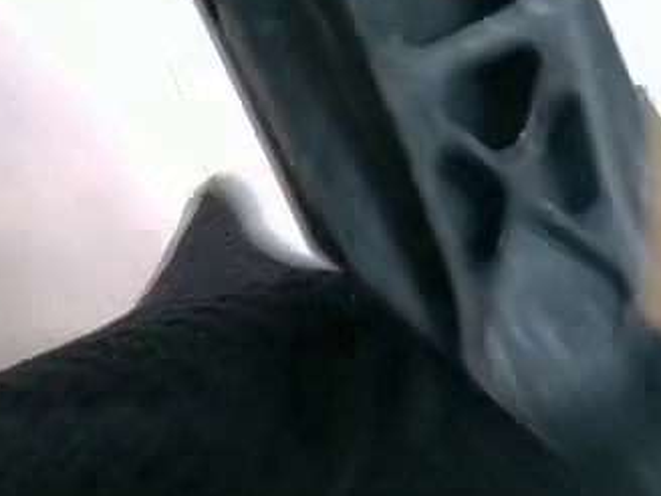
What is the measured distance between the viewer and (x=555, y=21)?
0.065 m

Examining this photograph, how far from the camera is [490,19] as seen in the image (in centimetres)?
6.3

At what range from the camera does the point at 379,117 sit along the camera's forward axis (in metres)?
0.059

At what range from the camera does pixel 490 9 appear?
63mm

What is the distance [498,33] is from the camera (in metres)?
0.063

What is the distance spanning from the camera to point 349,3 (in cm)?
5.8

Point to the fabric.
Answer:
(105, 430)
